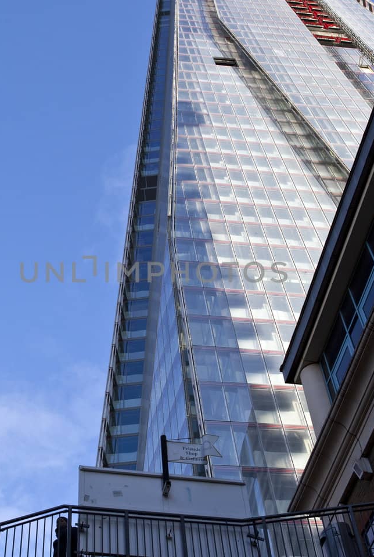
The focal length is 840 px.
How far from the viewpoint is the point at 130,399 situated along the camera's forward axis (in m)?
69.1

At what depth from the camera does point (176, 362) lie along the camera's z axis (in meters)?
48.9

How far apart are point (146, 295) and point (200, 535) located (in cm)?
6252

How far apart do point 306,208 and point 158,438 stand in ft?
68.2

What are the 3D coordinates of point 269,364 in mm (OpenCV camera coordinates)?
(4210, 4426, 43549)

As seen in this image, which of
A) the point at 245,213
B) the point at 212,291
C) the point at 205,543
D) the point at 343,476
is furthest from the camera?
the point at 245,213

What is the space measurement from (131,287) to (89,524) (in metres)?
65.2

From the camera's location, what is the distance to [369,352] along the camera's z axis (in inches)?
686

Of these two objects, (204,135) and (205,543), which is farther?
(204,135)

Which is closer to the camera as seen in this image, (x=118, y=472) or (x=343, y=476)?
(x=118, y=472)

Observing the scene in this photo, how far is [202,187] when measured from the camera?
203 ft

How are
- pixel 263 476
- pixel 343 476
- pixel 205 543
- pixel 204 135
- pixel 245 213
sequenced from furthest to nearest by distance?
pixel 204 135 → pixel 245 213 → pixel 263 476 → pixel 343 476 → pixel 205 543

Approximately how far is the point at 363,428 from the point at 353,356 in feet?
5.05

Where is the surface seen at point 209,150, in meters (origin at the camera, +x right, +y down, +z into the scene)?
(1.79, -10.28, 67.65)

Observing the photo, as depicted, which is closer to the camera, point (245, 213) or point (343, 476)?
point (343, 476)

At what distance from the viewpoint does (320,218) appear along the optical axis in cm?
6069

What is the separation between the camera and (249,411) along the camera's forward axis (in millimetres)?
40766

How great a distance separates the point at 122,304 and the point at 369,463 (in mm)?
61614

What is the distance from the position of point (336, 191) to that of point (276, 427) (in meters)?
31.1

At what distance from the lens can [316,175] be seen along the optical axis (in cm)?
6797

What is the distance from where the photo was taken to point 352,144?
240 ft

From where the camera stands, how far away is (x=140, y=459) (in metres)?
60.4

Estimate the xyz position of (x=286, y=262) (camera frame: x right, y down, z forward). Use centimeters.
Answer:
(628, -101, 5352)
